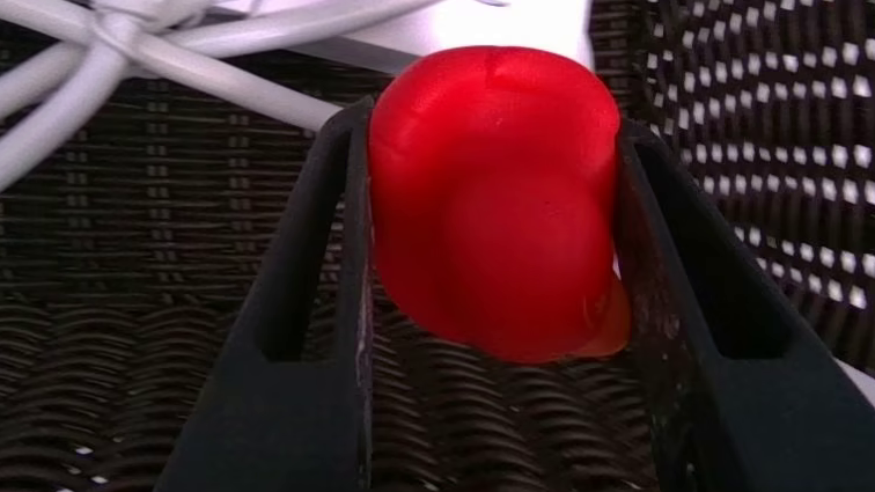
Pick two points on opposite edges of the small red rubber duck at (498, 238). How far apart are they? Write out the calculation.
Real size: about 5.2 cm
Endpoints: (487, 47), (506, 360)
Size in pixels = sqrt((506 - 487)^2 + (360 - 47)^2) = 314 px
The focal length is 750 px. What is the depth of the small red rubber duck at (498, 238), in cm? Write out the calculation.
Depth = focal length * real size / size in pixels = 750 * 5.2 / 314 = 12.4 cm
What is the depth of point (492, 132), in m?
0.125
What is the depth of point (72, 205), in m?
0.202
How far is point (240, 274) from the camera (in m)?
0.210
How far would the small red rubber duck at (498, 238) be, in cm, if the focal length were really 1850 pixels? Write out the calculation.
Depth = focal length * real size / size in pixels = 1850 * 5.2 / 314 = 30.6 cm
